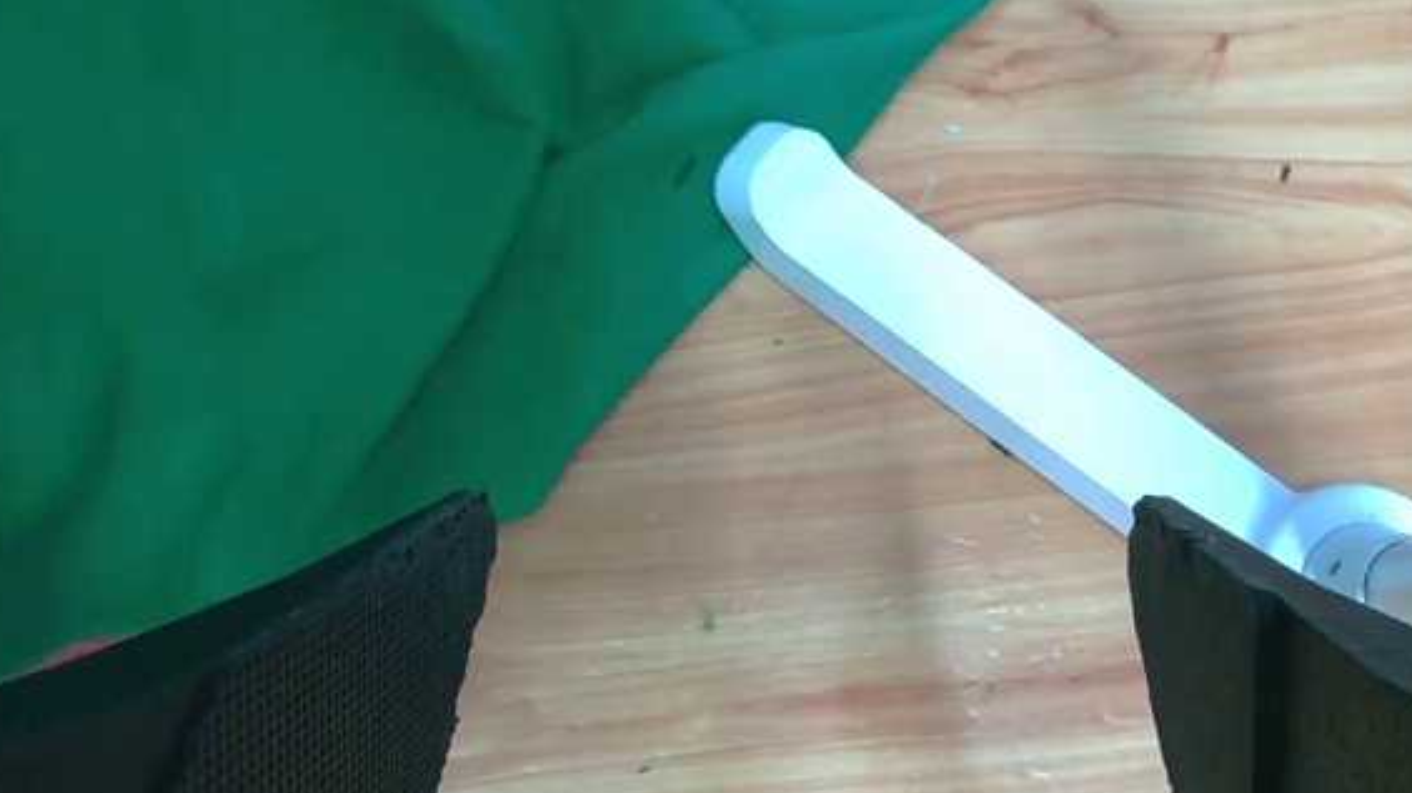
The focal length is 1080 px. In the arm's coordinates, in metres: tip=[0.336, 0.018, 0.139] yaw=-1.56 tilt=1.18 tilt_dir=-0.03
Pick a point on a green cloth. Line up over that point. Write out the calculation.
Green cloth: at (291, 73)
Going straight down, the gripper lands at: (783, 618)
Error right in the picture: about -0.110 m
Error up in the picture: about 0.106 m
Picture right, in the arm's axes = (cos(yaw), sin(yaw)) = (cos(-1.56), sin(-1.56)) = (0.011, -1.000)
Picture up, in the arm's axes = (-sin(yaw), cos(yaw)) = (1.000, 0.011)
Move = error right * picture right + error up * picture up = -0.110 * (0.011, -1.000) + 0.106 * (1.000, 0.011) = (0.105, 0.111) m
Goal = tip + move = (0.336, 0.018) + (0.105, 0.111) = (0.441, 0.129) m
Length of the move = sqrt(0.105^2 + 0.111^2) = 0.153 m
Already lined up (within 0.02 m)? 0.153 >= 0.02, so no
